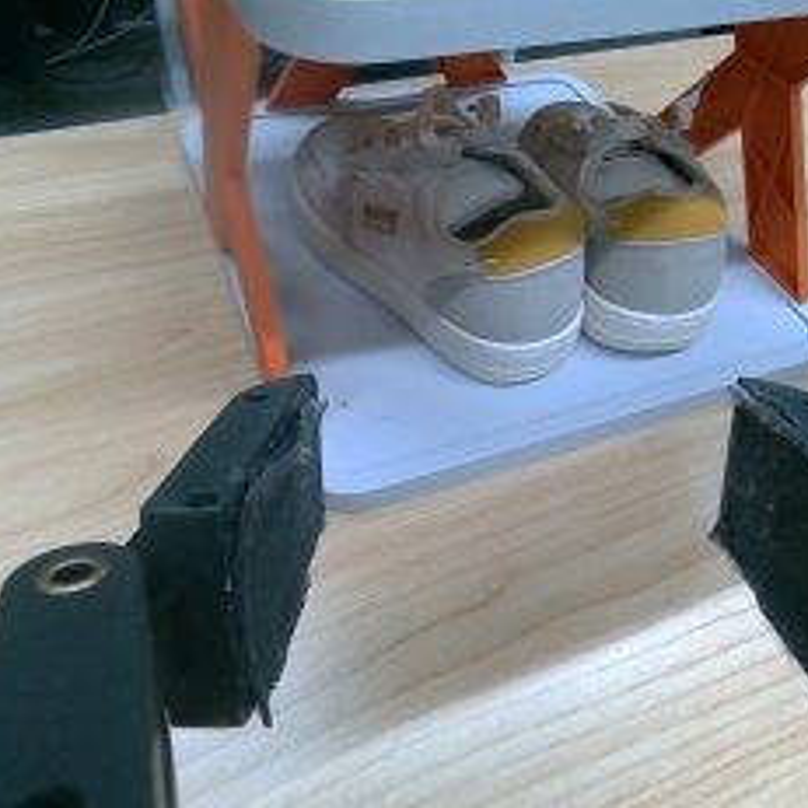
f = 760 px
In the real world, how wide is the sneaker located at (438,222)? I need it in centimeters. Close to 8.2 cm.
